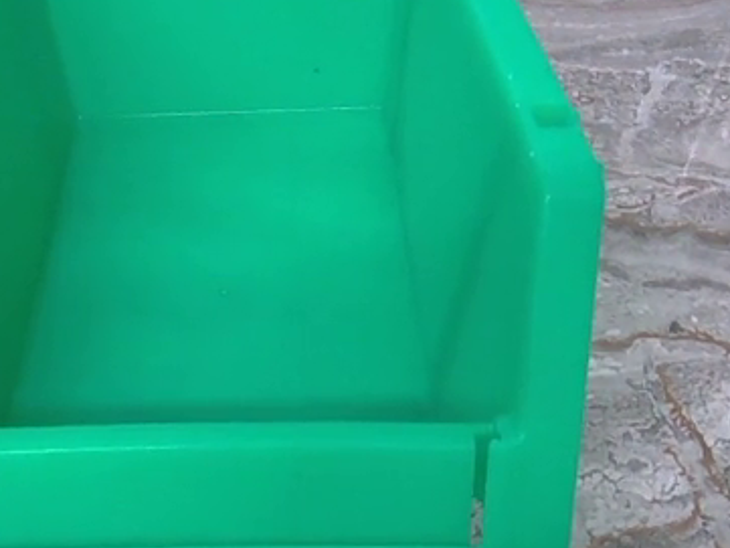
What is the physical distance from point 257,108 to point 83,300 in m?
0.089

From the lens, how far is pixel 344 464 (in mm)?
126

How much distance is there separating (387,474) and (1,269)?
103 millimetres

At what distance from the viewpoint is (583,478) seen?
17.6 cm

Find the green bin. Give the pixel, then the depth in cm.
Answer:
(213, 257), 21.1 cm

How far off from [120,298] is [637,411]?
0.130 meters

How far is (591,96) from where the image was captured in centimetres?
27.9

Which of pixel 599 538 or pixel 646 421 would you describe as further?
pixel 646 421

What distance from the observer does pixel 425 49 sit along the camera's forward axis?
0.632ft

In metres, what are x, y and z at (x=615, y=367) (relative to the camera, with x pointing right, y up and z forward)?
(0.061, -0.023, 0.198)

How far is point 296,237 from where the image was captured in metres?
0.218

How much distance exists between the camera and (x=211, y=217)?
0.728ft

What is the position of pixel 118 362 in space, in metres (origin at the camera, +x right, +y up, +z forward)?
(-0.060, -0.021, 0.186)

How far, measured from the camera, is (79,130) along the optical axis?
245mm

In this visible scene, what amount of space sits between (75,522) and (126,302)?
87mm

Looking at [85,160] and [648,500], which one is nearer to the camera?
[648,500]

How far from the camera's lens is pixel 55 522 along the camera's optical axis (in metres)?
0.119
